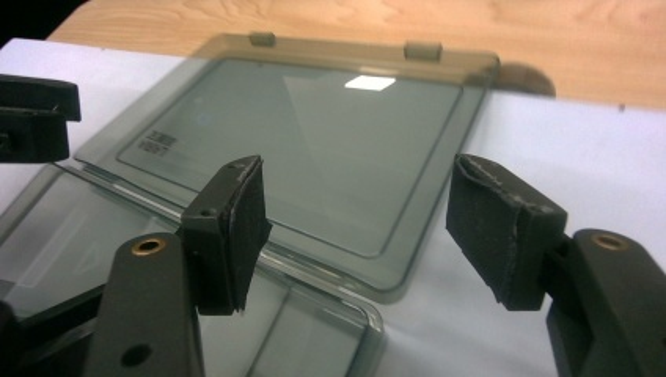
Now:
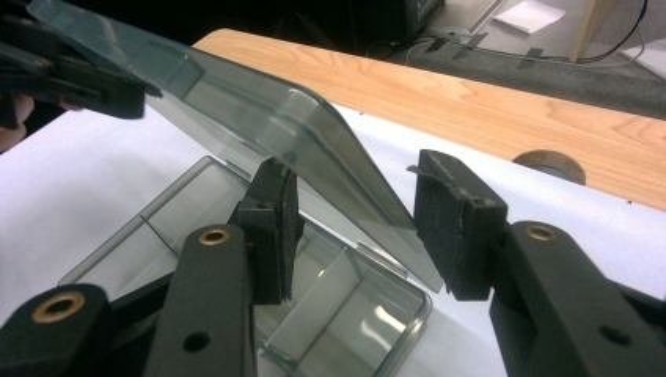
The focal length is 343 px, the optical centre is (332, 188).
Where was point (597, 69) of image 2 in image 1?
out of view
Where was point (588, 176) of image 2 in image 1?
[557, 86]
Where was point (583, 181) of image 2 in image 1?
[552, 93]
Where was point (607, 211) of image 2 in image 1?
[594, 127]
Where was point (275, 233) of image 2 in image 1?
on the gripper
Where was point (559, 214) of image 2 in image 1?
[534, 145]
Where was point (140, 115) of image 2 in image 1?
moved
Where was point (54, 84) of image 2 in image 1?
moved
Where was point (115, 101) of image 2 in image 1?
moved
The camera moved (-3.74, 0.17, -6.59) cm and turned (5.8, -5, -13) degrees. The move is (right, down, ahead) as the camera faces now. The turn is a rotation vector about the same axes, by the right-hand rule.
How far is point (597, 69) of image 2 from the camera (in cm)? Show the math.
Same point in image 1: out of view, so can't triangulate
Depth by eye ≈ 124.3 cm
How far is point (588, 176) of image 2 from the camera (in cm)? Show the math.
Same point in image 1: (557, 86)
Lens distortion: small
Without the rotation = (557, 86) rotated by (-5.8, 5, 13) degrees = (612, 176)
Parallax in x = 612 - 588 = 24 px
Pixels from centre = 612 - 332 = 280 px
Depth = (focal length * move right - pixels from centre * move ahead) / parallax = (343 * (-3.74) - 280 * (-6.59)) / 24 = (-1282.82 - (-1845.2)) / 24 = 562.38 / 24 = 23.4 cm
